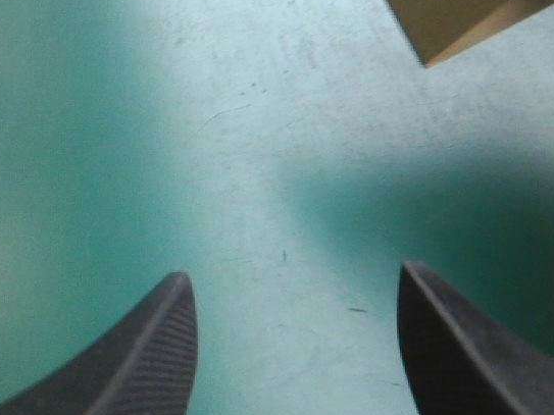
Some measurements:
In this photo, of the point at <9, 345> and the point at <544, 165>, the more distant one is the point at <544, 165>.
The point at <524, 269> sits thirty centimetres from the camera.
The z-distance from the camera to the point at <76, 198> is thirty-two centimetres.
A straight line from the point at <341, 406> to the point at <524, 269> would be fourteen centimetres long.
